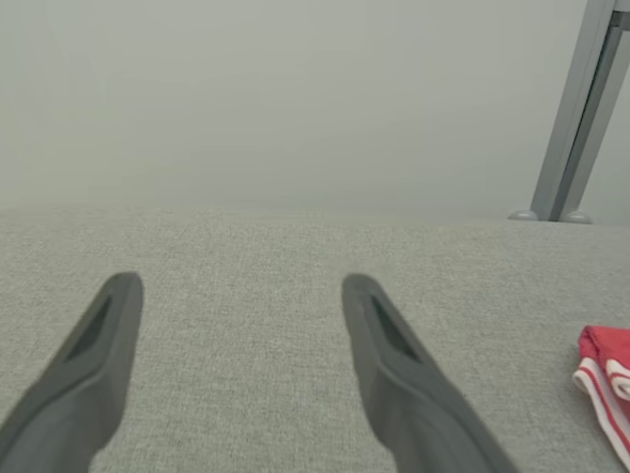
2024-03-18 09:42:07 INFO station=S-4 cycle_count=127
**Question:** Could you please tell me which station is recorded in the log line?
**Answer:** Station S-4

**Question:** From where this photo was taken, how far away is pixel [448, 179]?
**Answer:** 0.725 m.

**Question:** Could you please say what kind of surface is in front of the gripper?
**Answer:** It is a flat, speckled grey surface that looks like fabric.

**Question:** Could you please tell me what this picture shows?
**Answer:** It shows a robot gripper's two grey fingers over a mostly bare grey fabric-like surface, with a folded red and white cloth at the right edge.

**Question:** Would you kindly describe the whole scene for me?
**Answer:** Two dark grey gripper fingers reach in from the bottom of the view over a speckled grey surface that is mostly empty. A red cloth with white and red stripes is partly visible at the right edge. Behind the surface is a plain pale wall, with a metal post standing at the upper right.

